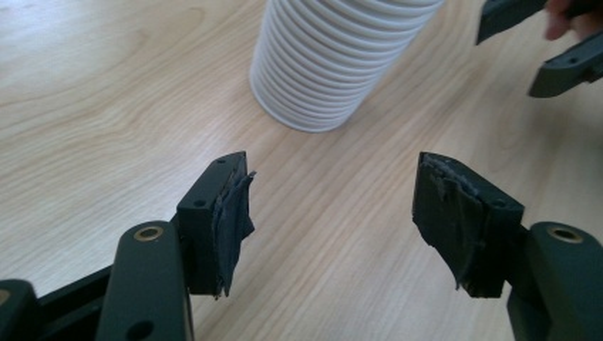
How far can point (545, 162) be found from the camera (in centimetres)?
25.4

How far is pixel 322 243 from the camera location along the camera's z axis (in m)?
0.162

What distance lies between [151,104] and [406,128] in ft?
0.534

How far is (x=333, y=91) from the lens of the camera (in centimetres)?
15.7

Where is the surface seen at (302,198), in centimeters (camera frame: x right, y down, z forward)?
(0.0, 1.5, 16.9)

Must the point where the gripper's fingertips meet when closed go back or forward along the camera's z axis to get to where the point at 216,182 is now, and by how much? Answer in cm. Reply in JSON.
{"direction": "back", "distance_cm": 3.0}

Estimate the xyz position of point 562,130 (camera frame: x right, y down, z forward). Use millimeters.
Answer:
(242, -38, 284)

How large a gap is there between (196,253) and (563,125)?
35.1 cm

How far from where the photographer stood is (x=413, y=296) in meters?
0.166

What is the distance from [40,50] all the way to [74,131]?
51mm

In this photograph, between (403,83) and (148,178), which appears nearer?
(148,178)

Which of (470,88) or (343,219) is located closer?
(343,219)

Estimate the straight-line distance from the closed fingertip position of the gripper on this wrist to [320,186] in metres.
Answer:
0.065

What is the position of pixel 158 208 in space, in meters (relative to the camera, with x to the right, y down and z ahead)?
(-0.066, 0.017, 0.143)

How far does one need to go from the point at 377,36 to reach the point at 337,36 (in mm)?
16

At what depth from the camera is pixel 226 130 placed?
172 millimetres

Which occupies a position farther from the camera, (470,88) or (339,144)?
(470,88)

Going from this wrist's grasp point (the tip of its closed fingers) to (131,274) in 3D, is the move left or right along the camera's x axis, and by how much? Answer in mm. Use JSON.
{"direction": "left", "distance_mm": 41}

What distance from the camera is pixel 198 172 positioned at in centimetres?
15.6

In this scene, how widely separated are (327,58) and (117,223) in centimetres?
11.8

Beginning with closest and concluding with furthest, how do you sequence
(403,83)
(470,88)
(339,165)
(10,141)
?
(10,141) < (339,165) < (403,83) < (470,88)

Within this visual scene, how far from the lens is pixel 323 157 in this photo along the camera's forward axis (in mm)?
185

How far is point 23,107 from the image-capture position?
14.2cm

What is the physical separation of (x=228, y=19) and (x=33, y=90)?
0.118m

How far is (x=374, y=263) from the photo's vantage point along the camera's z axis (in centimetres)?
16.7

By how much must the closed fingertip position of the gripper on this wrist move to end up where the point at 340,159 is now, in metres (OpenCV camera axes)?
(0.014, -0.009, 0.077)

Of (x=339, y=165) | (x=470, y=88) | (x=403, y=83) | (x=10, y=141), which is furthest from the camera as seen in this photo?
(x=470, y=88)
